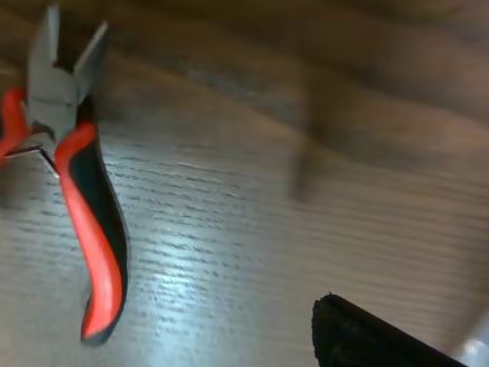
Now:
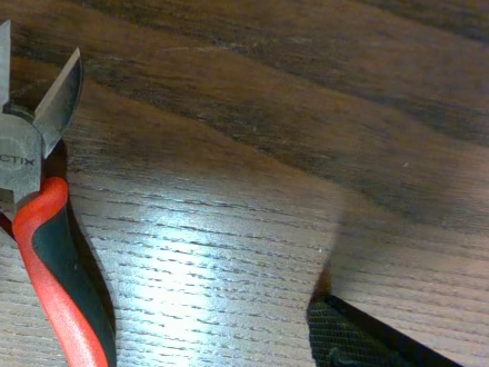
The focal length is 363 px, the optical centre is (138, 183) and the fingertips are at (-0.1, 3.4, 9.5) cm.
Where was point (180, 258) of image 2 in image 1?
[178, 192]
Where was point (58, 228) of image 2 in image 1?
[87, 160]
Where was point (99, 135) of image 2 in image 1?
[117, 90]
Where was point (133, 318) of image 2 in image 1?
[141, 247]
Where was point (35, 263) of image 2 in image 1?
[69, 185]
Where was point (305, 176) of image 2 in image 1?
[270, 123]
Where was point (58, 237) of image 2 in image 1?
[86, 166]
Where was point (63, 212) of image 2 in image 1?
[91, 147]
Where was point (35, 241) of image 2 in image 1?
[70, 166]
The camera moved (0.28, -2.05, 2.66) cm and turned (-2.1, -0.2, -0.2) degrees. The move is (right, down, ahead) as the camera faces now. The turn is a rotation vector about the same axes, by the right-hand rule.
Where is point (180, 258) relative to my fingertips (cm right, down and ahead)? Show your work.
Same point in image 1: (178, 192)
Lens distortion: small
With the camera's turn undone = (178, 192) rotated by (2.1, 0.2, 0.2) degrees = (179, 179)
Shift in y = 179 - 258 = -79 px
Pixels from centre = 179 - 183 = -4 px
Depth = (focal length * move down - pixels from centre * move ahead) / shift = (363 * (-2.05) - (-4) * 2.66) / (-79) = (-744.15 - (-10.64)) / (-79) = -733.51 / (-79) = 9.3 cm
Right of the camera = (x - centre x) * depth / focal length = (180 - 138) * 9.3 / 363 = 1.1 cm
Down from the camera = (y - centre y) * depth / focal length = (258 - 183) * 9.3 / 363 = 1.9 cm
From the fingertips = (right, down, depth) - fingertips = (1.1, 1.9, 9.3) - (-0.1, 3.4, 9.5) = (1.2, -1.5, -0.2) cm
Between the fingers? maybe
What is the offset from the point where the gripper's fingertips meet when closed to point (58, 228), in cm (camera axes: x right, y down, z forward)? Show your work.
Same point in image 1: (87, 160)
Lens distortion: small
With the camera's turn undone = (87, 160) rotated by (2.1, 0.2, 0.2) degrees = (88, 146)
Shift in y = 146 - 228 = -82 px
Pixels from centre = 146 - 183 = -37 px
Depth = (focal length * move down - pixels from centre * move ahead) / shift = (363 * (-2.05) - (-37) * 2.66) / (-82) = (-744.15 - (-98.42)) / (-82) = -645.73 / (-82) = 7.9 cm
Right of the camera = (x - centre x) * depth / focal length = (58 - 138) * 7.9 / 363 = -1.7 cm
Down from the camera = (y - centre y) * depth / focal length = (228 - 183) * 7.9 / 363 = 1.0 cm
From the fingertips = (right, down, depth) - fingertips = (-1.7, 1.0, 7.9) - (-0.1, 3.4, 9.5) = (-1.6, -2.4, -1.6) cm
Between the fingers? no
